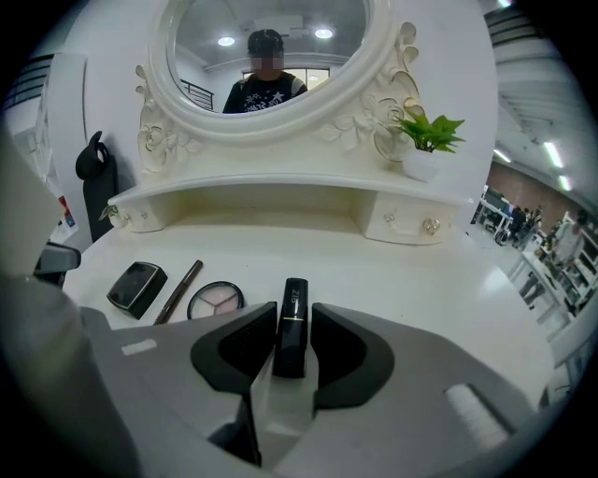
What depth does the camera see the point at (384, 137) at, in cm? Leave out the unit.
19.5

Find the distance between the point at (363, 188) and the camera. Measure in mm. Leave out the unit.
143

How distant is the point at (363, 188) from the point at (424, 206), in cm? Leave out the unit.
10.2

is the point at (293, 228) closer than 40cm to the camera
Yes

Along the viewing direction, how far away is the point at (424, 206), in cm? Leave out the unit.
15.2

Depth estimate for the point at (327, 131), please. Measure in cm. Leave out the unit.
21.2

